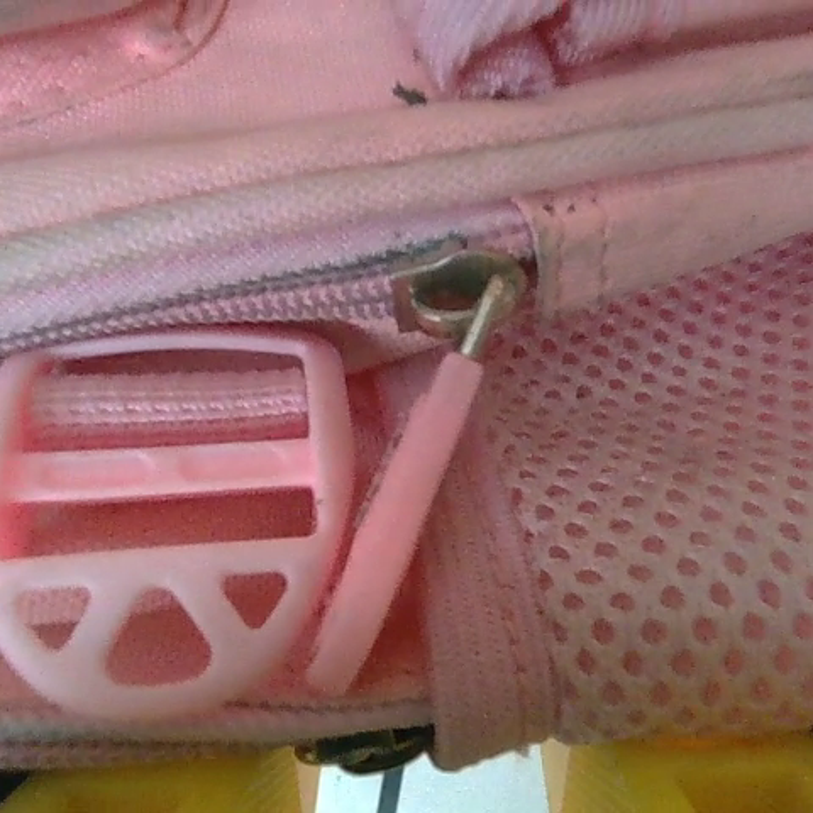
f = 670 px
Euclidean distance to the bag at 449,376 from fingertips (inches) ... 1.9
